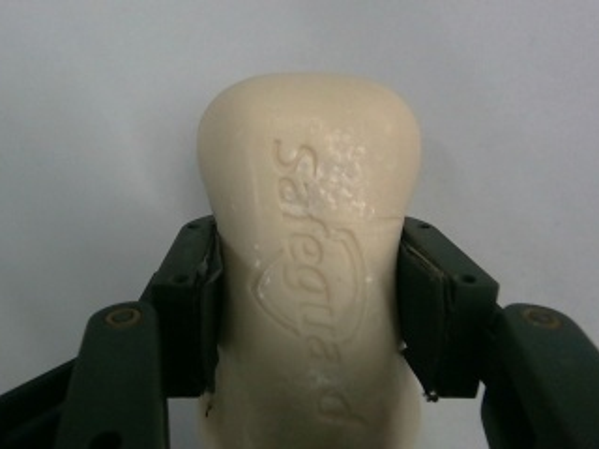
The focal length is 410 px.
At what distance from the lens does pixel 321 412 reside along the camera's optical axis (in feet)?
0.257

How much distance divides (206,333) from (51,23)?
0.408 ft

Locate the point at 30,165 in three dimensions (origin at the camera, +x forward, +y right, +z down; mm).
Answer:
(128, -89, -19)

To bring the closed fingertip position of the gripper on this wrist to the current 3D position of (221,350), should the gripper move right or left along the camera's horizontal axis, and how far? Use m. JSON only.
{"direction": "left", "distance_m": 0.017}

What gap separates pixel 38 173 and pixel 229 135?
3.44 inches

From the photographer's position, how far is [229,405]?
83 mm

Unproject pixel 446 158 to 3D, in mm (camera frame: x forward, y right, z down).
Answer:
(146, 51, -23)

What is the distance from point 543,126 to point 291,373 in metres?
0.131

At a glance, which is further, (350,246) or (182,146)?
(182,146)

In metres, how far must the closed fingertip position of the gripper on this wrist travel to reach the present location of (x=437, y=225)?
0.056

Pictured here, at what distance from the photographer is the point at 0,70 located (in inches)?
5.04

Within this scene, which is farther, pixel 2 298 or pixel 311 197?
pixel 2 298

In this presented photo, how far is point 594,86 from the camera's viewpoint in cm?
15.4

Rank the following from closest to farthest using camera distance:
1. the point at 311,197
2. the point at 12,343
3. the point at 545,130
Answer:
the point at 311,197
the point at 12,343
the point at 545,130

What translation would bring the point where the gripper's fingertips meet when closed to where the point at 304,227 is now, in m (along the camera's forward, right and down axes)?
(-0.035, 0.000, -0.006)

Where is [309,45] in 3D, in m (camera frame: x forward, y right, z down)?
(0.142, 0.003, -0.062)

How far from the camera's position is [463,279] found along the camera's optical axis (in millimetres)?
75

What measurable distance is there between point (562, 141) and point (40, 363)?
19.4 cm

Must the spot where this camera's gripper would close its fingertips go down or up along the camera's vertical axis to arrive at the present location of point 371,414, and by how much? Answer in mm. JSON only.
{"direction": "down", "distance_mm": 31}

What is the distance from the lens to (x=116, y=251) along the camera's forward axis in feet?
0.426

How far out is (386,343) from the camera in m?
0.083

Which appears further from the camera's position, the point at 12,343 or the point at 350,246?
the point at 12,343

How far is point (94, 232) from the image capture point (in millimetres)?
129

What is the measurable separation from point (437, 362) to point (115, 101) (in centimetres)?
12.3

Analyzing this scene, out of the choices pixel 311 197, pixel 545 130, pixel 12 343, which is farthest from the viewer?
pixel 545 130

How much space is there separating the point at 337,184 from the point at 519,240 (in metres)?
0.098

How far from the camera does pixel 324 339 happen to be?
78mm
